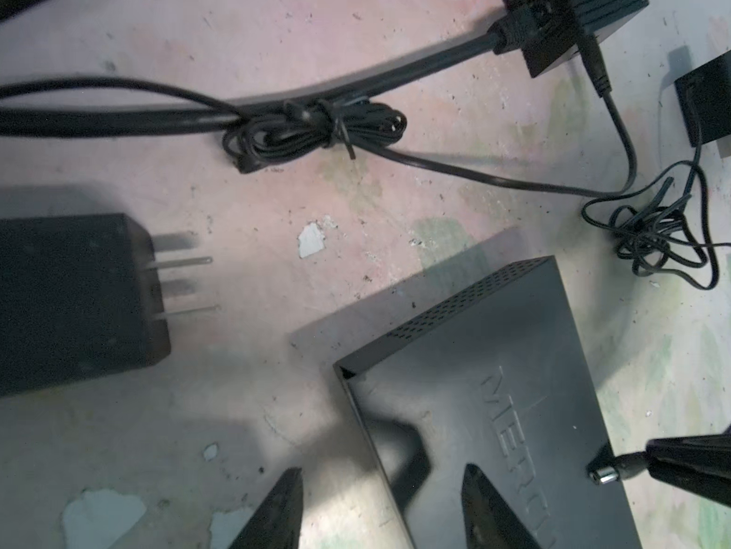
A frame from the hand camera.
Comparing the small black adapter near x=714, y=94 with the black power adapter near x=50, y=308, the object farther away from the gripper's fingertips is the small black adapter.
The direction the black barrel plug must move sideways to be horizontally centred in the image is left.
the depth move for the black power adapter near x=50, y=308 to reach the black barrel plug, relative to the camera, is farther
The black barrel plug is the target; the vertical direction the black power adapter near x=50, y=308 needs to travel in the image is down.
